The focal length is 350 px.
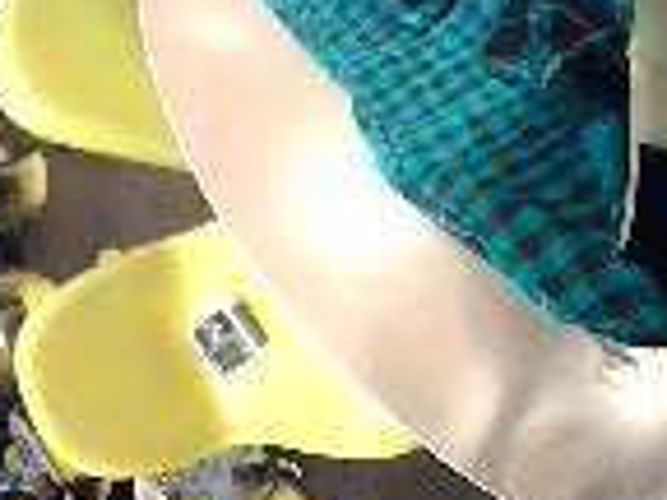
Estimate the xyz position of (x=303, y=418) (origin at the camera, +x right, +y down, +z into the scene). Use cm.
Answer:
(-4.7, 32.6, 62.4)

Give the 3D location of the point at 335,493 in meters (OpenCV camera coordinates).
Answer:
(0.055, 0.953, 1.190)

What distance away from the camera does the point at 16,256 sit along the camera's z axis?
244.8cm

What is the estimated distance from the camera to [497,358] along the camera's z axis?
6.97 inches

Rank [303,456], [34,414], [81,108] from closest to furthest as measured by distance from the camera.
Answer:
[81,108]
[34,414]
[303,456]

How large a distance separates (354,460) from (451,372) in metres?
1.180

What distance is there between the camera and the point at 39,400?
0.436 meters

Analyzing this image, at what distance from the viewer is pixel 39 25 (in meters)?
0.295

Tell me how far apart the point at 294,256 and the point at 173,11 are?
8.85 inches

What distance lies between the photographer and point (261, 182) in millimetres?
226

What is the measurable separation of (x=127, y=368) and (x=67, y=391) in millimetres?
135

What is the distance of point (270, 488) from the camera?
3.769ft

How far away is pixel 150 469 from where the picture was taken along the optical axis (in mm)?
537

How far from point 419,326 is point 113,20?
51.5 centimetres

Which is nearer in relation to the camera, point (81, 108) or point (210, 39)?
point (210, 39)

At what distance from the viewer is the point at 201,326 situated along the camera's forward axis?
689mm

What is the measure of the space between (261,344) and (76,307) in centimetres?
36.5

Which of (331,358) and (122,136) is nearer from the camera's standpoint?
(331,358)

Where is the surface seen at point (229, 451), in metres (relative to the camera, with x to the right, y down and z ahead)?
(-0.328, 0.687, 1.017)

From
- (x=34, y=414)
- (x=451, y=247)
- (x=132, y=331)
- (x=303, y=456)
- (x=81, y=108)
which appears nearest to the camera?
(x=451, y=247)

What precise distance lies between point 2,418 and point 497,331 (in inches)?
170.25

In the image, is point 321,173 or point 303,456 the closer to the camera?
point 321,173

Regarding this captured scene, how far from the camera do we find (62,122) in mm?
313
